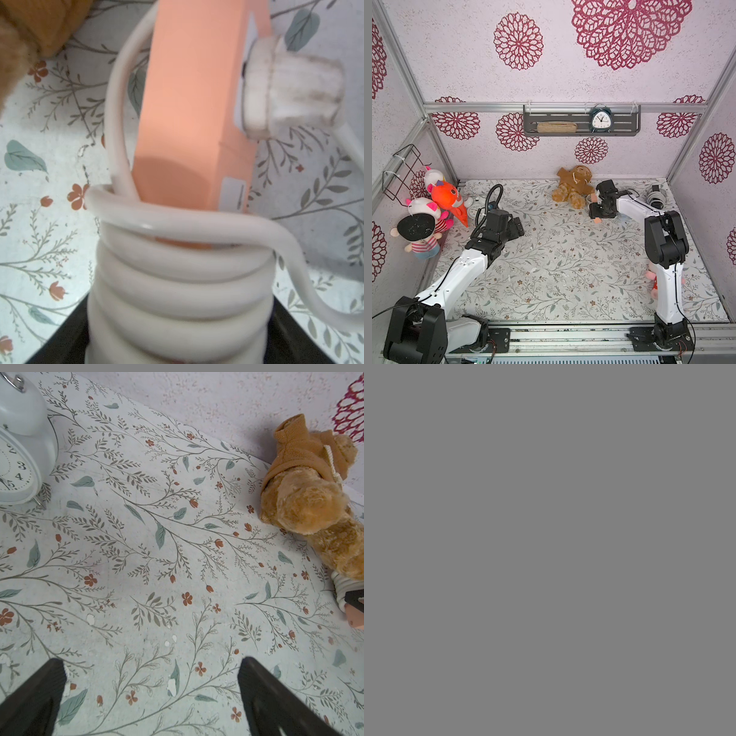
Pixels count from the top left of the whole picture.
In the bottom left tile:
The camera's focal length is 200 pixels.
Needed: the hand-frame displacement taking the fingertips to the bear seen at (321, 506). Use inches. No need to be exact. Number only. Count right and up and forward as positive.
(8, 1, 7)
